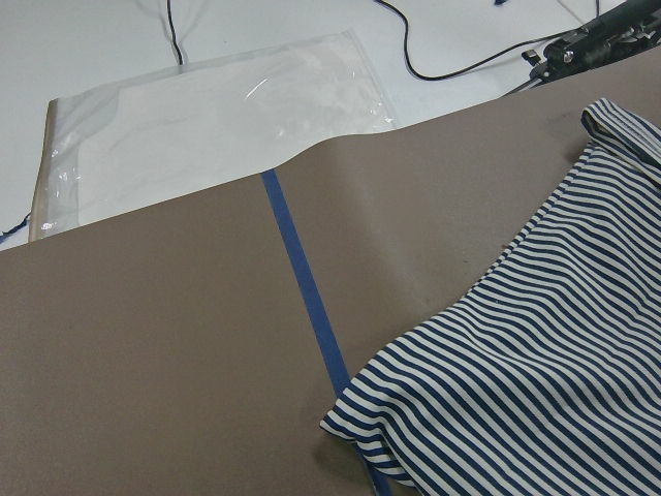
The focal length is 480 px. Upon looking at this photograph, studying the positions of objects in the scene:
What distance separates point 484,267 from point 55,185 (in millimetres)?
433

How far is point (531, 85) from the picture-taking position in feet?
1.57

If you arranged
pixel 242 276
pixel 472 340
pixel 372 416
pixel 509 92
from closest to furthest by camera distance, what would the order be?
pixel 372 416, pixel 472 340, pixel 242 276, pixel 509 92

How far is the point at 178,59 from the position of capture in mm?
589

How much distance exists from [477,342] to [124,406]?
19.4cm

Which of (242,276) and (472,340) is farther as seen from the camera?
(242,276)

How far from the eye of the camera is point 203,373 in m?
0.27

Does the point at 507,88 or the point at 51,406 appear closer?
the point at 51,406

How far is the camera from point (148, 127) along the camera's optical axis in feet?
1.73

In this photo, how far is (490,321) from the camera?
26.3 centimetres

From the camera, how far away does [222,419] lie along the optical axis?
255 mm

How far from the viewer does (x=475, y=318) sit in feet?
0.87

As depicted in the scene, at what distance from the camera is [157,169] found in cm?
49.3

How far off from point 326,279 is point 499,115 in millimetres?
182

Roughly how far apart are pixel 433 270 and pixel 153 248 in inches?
7.11

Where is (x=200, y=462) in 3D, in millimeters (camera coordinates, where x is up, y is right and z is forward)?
(-108, -66, 244)

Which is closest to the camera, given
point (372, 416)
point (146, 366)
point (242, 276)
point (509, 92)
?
point (372, 416)

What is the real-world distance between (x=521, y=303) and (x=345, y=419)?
0.386 ft

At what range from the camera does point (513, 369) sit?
238 millimetres

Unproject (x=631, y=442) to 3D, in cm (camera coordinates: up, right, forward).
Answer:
(-9.3, 14.5, 23.1)

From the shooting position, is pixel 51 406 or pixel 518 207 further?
pixel 518 207

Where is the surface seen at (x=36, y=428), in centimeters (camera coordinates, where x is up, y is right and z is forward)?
(-9.7, -16.1, 26.1)

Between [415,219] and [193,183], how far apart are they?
259mm
